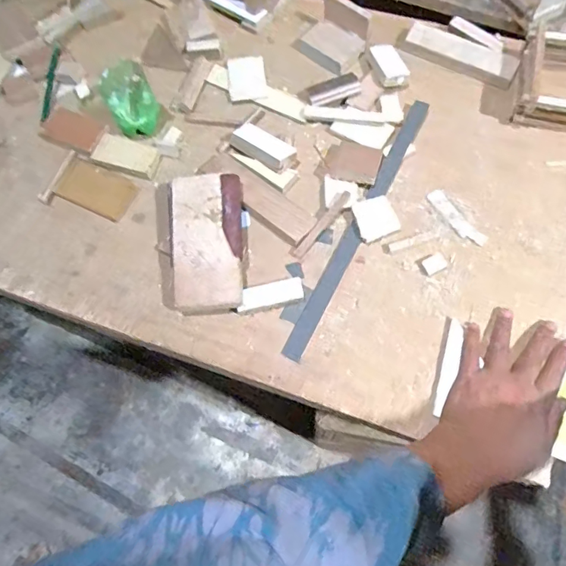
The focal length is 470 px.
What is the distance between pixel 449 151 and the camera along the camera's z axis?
560 mm

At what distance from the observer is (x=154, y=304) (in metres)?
0.508

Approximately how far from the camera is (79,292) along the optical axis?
528 millimetres

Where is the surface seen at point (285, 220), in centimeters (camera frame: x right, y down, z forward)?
(0.3, -7.2, 53.5)

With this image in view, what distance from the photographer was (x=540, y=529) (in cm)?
111.1

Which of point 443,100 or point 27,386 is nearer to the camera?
point 443,100

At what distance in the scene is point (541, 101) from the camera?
0.527m

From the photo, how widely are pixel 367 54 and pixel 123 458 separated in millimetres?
1124

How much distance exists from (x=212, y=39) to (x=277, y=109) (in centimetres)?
13.7

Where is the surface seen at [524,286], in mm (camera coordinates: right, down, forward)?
(257, 3, 495)

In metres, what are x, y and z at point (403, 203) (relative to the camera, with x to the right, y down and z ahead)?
(0.138, -0.091, 0.533)

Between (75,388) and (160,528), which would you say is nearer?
(160,528)

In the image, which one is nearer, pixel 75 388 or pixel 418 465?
pixel 418 465

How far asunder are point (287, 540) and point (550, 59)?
62.2 cm

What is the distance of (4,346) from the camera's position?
1.348 m

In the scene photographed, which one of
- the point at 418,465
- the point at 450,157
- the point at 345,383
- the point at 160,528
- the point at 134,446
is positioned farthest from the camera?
the point at 134,446

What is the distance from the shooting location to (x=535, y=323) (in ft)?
1.564

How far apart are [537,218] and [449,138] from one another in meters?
0.139

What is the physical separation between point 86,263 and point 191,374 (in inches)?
31.77

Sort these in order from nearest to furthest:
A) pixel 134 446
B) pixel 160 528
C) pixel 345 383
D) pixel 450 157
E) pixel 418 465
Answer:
pixel 160 528
pixel 418 465
pixel 345 383
pixel 450 157
pixel 134 446

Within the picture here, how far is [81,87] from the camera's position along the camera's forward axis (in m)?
0.599

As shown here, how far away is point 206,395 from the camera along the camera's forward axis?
126.0 centimetres
